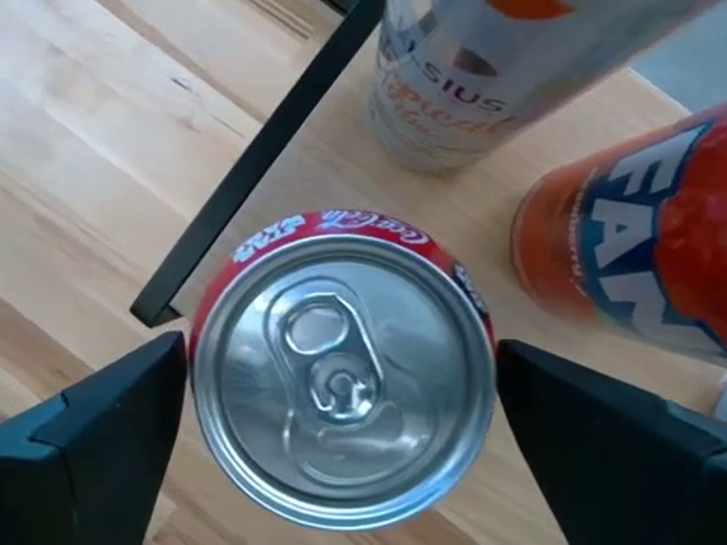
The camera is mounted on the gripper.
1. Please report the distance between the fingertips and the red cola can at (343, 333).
1.6 cm
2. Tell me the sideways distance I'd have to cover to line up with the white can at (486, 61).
2.3 cm right
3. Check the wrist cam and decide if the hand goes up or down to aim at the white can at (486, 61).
Up
